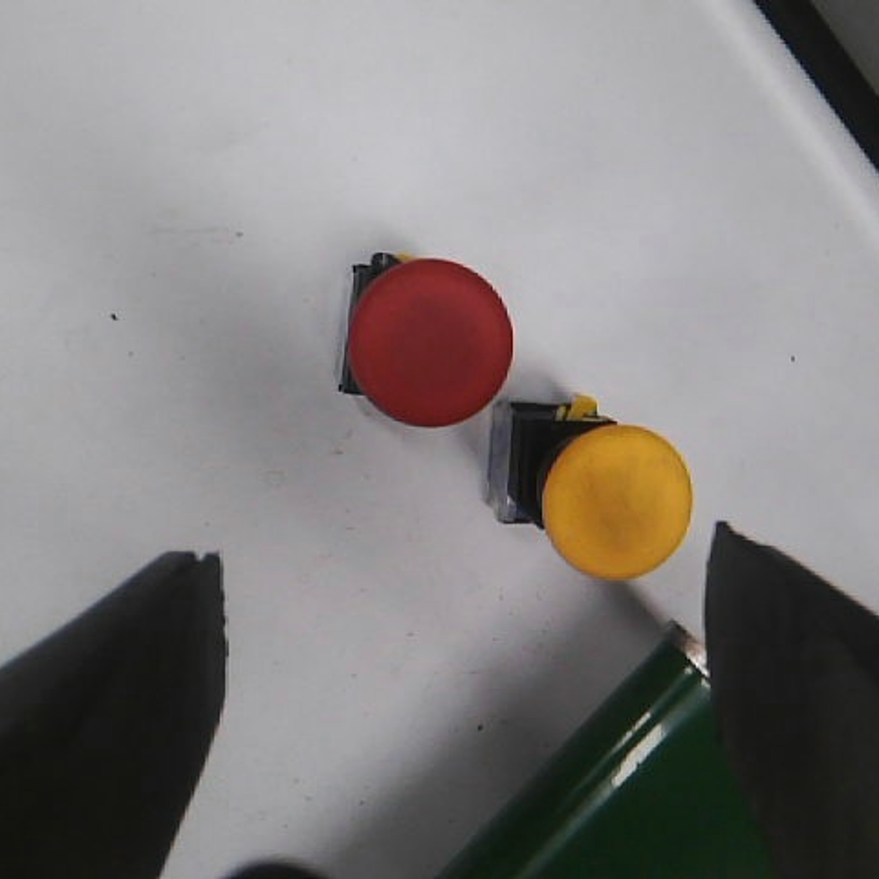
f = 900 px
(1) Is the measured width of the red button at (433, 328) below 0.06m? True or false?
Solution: true
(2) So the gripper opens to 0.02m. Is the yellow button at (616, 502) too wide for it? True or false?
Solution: true
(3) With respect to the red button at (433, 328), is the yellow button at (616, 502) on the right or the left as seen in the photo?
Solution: right
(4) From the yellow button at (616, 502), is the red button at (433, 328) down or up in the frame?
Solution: up
